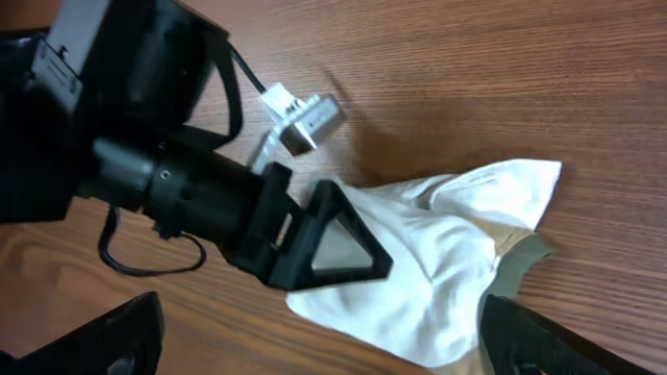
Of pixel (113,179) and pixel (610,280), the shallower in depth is pixel (113,179).
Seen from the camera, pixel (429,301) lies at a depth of 25.7 centimeters.
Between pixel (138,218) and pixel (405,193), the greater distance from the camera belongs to pixel (138,218).
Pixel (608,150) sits 22.9 centimeters from the camera.
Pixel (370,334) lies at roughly 27.9 centimeters from the camera.
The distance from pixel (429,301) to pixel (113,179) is 22.7 centimeters.
